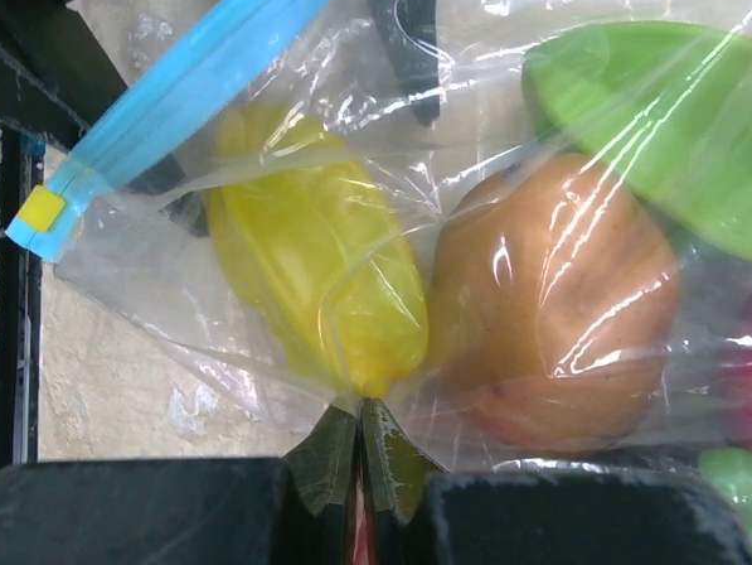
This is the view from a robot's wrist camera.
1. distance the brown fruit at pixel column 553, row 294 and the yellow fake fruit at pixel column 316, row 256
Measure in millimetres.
Roughly 61 mm.
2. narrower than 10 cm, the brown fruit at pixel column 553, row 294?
Yes.
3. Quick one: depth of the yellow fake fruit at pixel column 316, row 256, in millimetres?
Roughly 147 mm.
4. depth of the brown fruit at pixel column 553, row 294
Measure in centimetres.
Roughly 13.3 cm.
